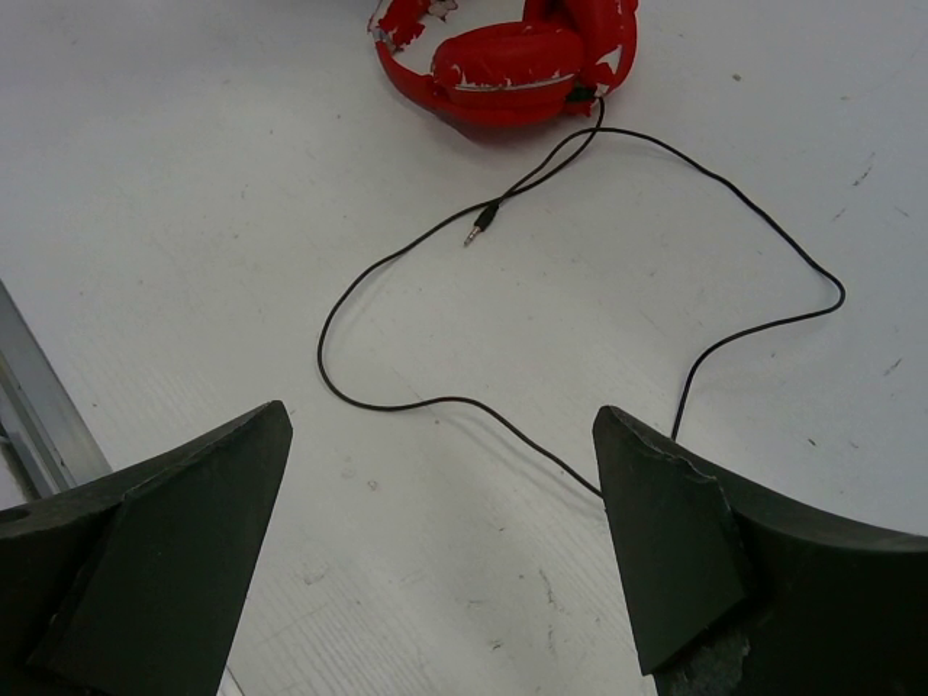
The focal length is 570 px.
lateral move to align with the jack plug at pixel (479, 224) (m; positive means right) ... +0.014
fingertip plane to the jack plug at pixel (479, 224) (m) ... 0.212
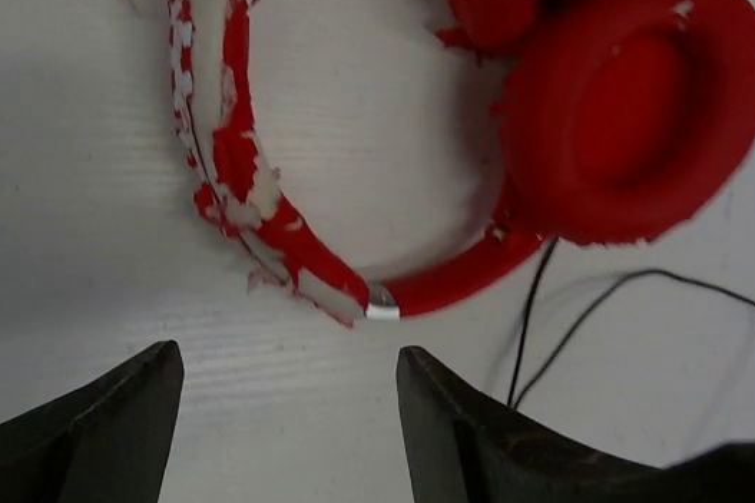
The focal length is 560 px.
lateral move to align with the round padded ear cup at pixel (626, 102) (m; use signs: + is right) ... +0.115
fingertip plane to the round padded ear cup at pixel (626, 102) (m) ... 0.092
